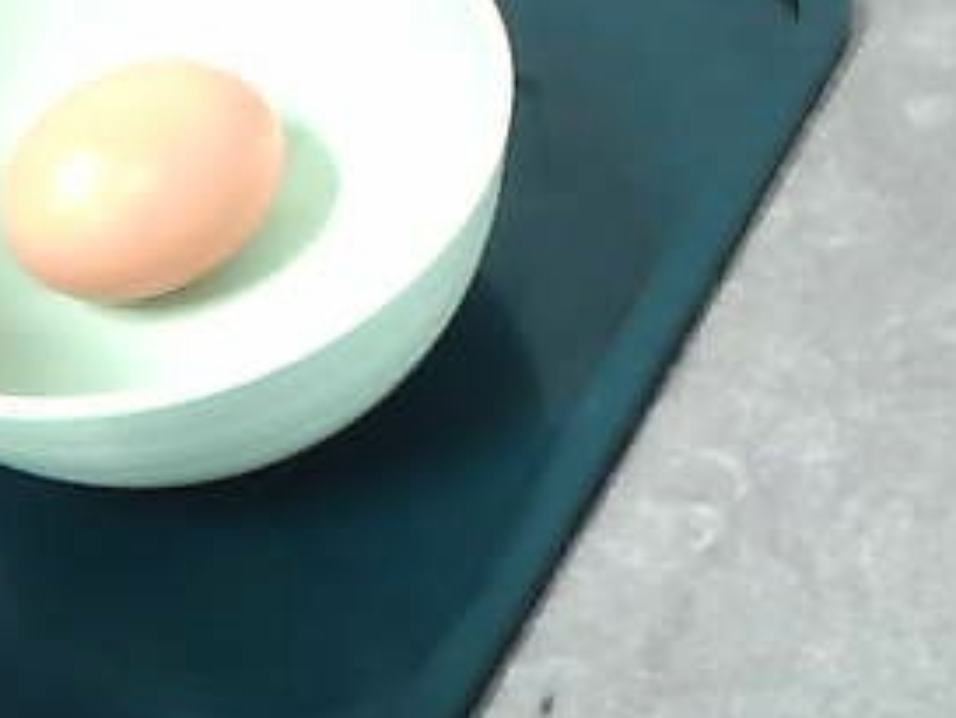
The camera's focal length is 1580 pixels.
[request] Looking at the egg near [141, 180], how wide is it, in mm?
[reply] 56 mm
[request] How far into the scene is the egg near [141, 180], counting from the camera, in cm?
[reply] 29.4 cm
